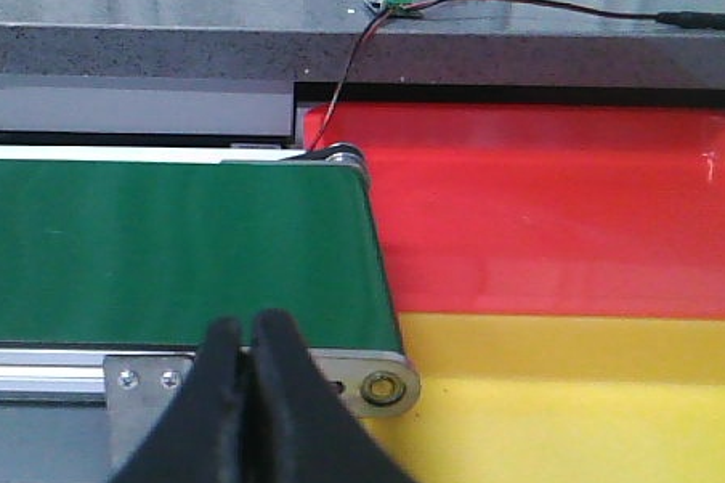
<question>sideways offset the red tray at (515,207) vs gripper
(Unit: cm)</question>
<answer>17.9 to the right</answer>
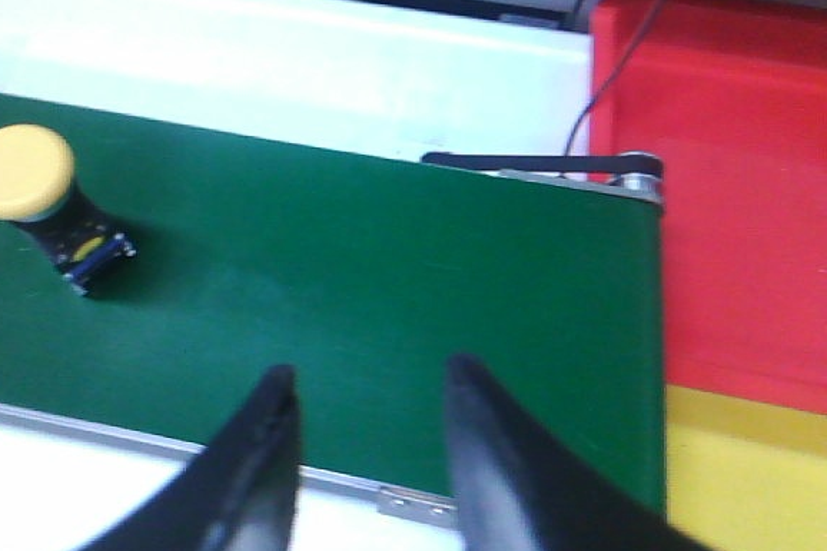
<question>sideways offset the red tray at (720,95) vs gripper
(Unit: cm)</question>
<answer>22.4 to the right</answer>
